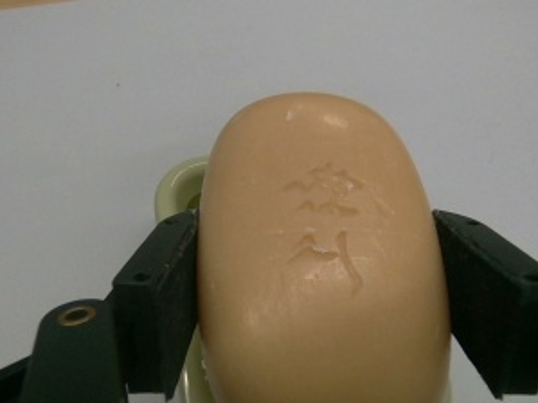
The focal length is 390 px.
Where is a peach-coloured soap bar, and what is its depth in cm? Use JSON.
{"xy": [324, 294], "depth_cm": 7.3}
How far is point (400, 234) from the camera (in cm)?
8.1
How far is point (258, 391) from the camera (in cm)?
7.1
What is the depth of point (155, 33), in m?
0.246
